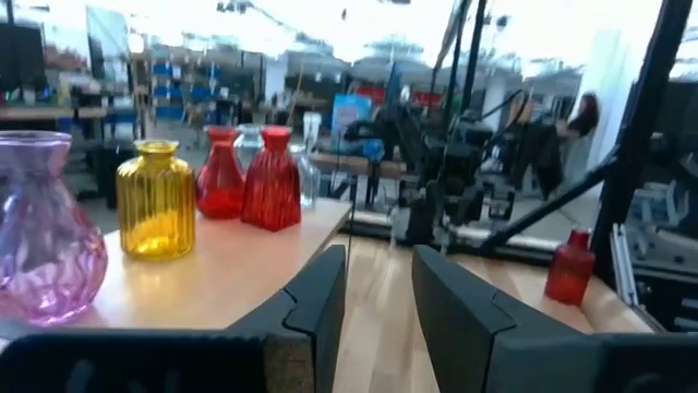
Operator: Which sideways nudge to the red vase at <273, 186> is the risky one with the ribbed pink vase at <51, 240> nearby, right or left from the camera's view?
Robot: left
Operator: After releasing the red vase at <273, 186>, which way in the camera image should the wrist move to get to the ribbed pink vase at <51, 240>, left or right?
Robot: left
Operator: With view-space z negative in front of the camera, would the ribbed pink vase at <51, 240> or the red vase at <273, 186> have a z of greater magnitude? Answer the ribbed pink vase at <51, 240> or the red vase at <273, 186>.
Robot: the red vase
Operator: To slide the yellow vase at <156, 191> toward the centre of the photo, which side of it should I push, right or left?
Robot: left
